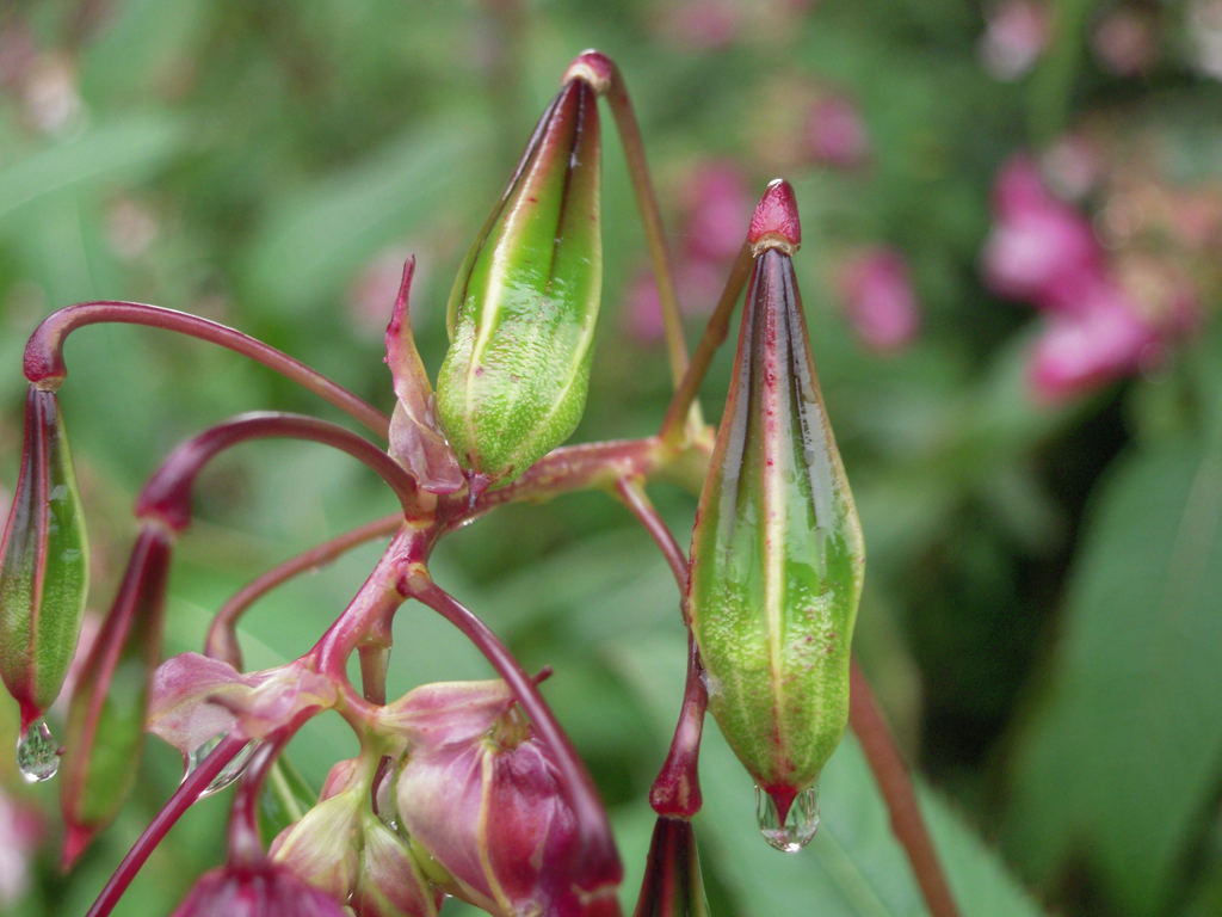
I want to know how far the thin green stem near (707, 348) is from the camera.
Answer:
89 mm.
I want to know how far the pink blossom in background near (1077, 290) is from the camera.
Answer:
222 mm.
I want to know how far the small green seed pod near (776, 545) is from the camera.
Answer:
74 mm.
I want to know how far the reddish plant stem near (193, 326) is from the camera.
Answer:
81 mm.
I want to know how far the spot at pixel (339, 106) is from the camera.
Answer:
331 mm.
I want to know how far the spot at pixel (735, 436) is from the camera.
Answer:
75 mm.
